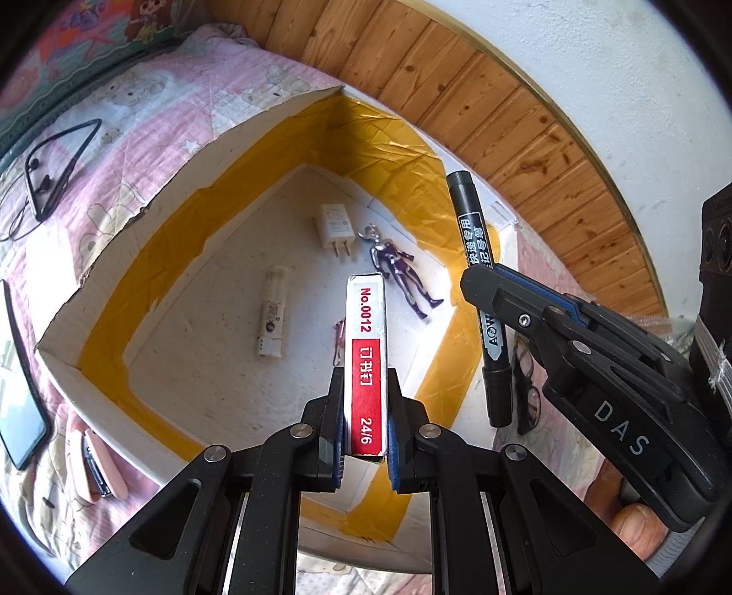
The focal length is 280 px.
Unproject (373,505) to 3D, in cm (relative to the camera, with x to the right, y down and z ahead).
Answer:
(0.9, 15.6, 17.8)

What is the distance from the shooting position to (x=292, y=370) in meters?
0.22

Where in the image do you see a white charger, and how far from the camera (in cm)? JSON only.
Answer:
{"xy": [335, 226], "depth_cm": 26.8}

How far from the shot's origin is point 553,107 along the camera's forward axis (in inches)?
12.40

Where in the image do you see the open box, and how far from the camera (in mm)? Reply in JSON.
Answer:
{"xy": [137, 220], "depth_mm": 99}

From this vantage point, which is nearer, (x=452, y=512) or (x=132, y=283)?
(x=452, y=512)

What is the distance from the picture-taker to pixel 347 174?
0.29 meters

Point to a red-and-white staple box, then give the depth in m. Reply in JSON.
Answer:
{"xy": [366, 347], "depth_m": 0.098}

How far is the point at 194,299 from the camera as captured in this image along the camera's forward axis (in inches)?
8.09

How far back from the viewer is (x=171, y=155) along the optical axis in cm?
23.2

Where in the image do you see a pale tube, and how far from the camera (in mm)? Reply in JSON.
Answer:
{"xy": [273, 316], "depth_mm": 223}

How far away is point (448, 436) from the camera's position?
0.07 metres

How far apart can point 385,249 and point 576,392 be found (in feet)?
0.82

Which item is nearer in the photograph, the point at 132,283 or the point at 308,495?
the point at 132,283

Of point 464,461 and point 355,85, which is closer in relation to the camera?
point 464,461

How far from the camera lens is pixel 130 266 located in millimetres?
116

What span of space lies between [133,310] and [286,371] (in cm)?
13.0

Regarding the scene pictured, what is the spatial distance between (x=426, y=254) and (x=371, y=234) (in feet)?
0.26

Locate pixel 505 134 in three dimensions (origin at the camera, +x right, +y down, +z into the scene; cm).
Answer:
(26.3, -31.0, 40.2)

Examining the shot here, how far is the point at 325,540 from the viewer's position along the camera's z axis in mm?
98

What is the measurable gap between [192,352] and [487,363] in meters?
0.20
